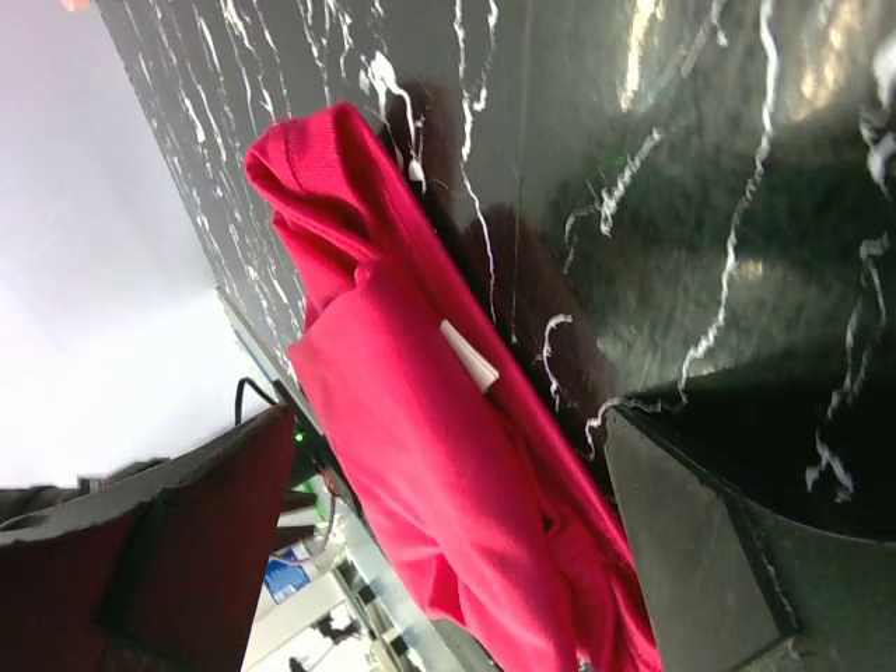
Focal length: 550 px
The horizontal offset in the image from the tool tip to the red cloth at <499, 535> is 1.6 cm right.
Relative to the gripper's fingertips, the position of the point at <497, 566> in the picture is lower.
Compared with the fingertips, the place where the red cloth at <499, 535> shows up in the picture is lower.
